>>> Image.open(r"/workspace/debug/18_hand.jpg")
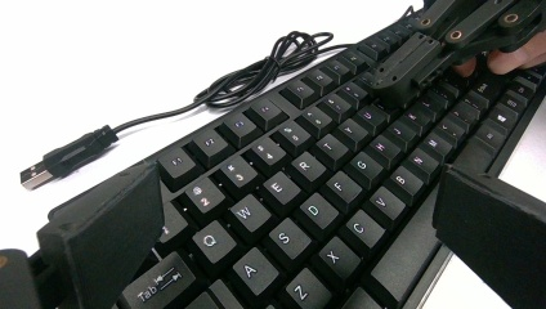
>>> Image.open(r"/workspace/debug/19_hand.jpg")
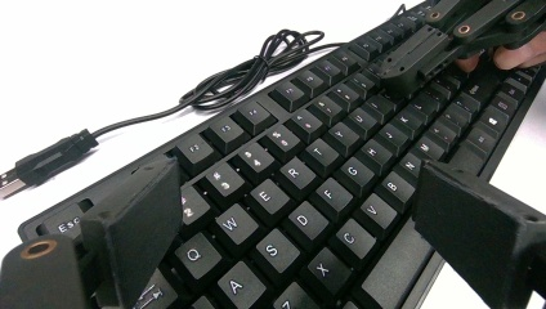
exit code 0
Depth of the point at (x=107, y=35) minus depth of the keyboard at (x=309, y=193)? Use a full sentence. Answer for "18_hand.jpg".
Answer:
Measured from the camera, the point at (x=107, y=35) sits behind the keyboard at (x=309, y=193) by 8.6 cm.
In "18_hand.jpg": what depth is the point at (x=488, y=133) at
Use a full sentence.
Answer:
The distance between the lens and the point at (x=488, y=133) is 17.2 cm.
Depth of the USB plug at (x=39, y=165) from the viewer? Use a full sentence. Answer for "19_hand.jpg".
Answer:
Looking through the camera, the USB plug at (x=39, y=165) is about 12.9 cm away.
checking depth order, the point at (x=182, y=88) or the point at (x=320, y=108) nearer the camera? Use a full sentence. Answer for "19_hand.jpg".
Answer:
Between the point at (x=182, y=88) and the point at (x=320, y=108), the one that comes first in depth is the point at (x=320, y=108).
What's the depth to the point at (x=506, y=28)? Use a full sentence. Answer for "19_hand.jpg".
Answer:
From the lens, the point at (x=506, y=28) is about 14.5 cm away.
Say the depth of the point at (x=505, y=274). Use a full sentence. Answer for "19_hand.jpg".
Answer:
The z-distance from the camera to the point at (x=505, y=274) is 6.0 cm.
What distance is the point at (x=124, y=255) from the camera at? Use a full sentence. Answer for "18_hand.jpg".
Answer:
Seen from the camera, the point at (x=124, y=255) lies at a depth of 7.0 cm.
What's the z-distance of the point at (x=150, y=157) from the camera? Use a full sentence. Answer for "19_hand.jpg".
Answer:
Looking through the camera, the point at (x=150, y=157) is about 12.4 cm away.
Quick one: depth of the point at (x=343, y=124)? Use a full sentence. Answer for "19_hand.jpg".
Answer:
The photo places the point at (x=343, y=124) at a depth of 15.6 cm.
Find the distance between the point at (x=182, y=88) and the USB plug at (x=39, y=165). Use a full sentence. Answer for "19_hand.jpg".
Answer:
The distance separating the point at (x=182, y=88) and the USB plug at (x=39, y=165) is roughly 9.0 cm.
